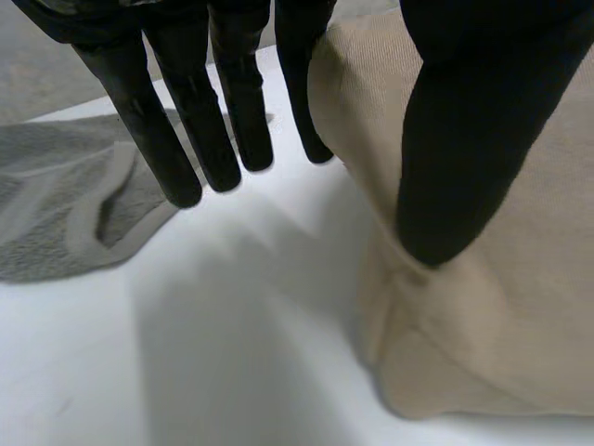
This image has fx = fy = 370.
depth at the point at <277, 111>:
36.8 centimeters
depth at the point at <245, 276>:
18.8 centimeters
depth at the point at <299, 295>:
17.1 centimeters
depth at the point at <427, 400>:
11.2 centimeters
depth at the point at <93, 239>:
20.4 centimeters
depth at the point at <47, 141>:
36.2 centimeters
